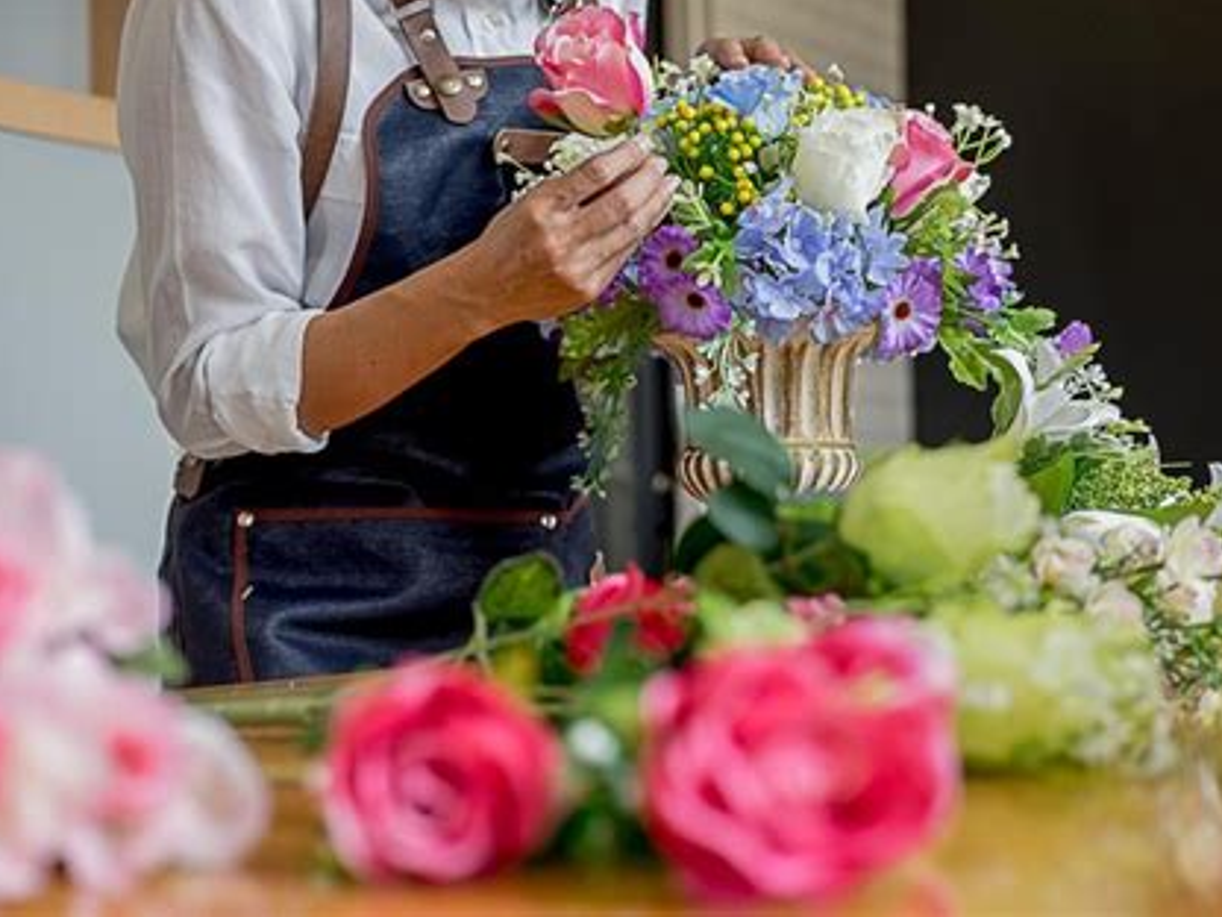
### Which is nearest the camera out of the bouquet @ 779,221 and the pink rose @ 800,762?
pink rose

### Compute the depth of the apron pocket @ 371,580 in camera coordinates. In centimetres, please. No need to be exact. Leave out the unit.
211

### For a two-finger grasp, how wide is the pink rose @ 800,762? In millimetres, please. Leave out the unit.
109

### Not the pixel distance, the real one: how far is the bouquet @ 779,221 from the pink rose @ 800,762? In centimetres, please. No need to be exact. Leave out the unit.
88

